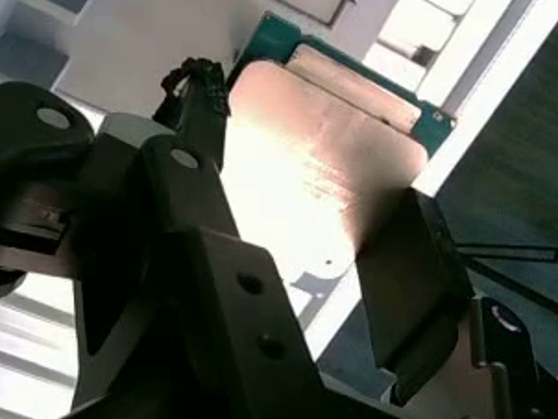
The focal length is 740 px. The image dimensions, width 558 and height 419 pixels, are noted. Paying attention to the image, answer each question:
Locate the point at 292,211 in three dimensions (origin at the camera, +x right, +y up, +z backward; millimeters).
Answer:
(3, 0, -157)

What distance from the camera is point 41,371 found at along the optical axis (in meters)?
0.391

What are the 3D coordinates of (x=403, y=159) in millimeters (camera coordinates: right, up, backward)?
(26, 10, -151)

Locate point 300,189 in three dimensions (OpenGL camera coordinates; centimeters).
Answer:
(0.4, 0.4, -15.4)

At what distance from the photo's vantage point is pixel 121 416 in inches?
2.90

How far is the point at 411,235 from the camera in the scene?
150 millimetres

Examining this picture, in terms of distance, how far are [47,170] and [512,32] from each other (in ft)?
0.821

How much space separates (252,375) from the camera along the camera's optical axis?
0.076 metres

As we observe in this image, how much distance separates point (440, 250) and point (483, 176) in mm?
1213

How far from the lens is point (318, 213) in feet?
0.517

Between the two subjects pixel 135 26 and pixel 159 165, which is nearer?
pixel 159 165

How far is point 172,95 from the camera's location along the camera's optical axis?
5.89 inches

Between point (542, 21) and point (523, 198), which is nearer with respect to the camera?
point (542, 21)

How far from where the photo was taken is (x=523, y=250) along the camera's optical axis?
1.269 m

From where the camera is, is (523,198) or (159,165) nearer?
(159,165)

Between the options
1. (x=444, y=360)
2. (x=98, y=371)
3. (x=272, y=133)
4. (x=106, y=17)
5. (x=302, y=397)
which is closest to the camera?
(x=302, y=397)

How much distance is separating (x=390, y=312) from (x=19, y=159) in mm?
79

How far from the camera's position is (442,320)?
0.131 metres

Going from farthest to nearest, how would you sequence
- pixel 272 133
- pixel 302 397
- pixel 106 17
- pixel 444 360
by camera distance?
pixel 106 17 > pixel 272 133 > pixel 444 360 > pixel 302 397

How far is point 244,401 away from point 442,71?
0.263 m

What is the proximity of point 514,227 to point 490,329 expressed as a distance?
1.315 m

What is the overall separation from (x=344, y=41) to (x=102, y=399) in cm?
24.2

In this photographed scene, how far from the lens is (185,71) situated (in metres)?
0.147
